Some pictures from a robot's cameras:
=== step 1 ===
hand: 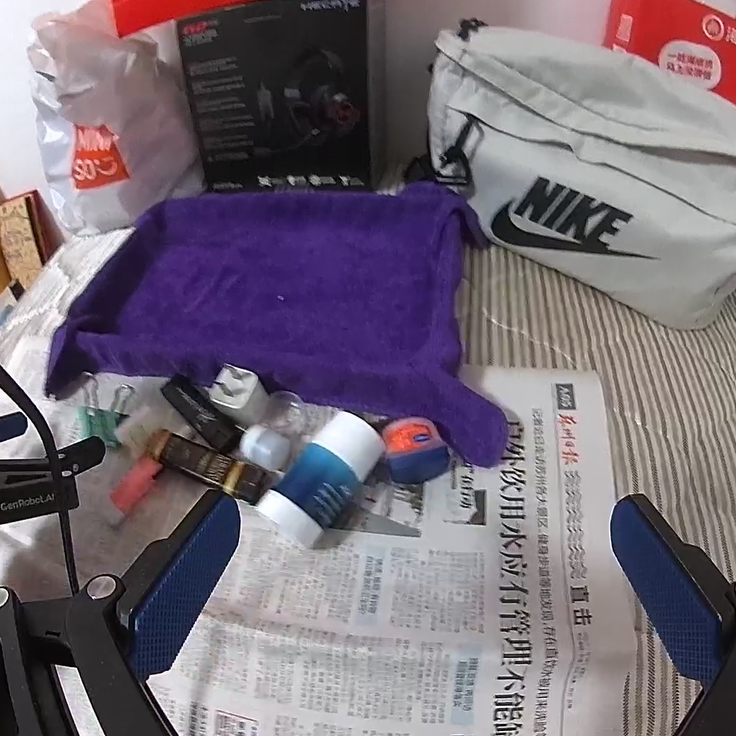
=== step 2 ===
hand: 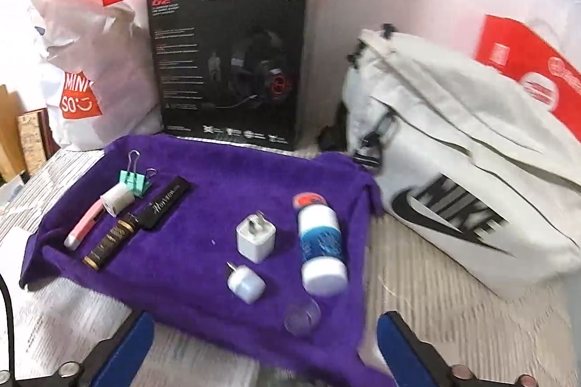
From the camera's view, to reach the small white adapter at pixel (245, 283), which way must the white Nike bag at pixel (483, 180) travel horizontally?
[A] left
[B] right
A
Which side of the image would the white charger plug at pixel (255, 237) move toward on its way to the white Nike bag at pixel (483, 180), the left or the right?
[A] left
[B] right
B
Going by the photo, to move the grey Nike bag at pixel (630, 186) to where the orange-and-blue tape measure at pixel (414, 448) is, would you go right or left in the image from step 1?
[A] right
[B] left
B
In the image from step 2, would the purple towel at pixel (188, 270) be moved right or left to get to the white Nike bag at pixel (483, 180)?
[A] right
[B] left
A
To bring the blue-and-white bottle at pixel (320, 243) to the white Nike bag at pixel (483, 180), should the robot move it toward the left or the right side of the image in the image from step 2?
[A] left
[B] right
B
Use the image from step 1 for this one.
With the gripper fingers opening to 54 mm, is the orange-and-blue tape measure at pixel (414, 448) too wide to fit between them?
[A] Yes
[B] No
B
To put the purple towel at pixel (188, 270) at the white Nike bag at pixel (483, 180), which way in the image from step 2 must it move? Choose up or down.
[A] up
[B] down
A
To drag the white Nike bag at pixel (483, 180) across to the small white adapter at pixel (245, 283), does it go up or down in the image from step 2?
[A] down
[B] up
A
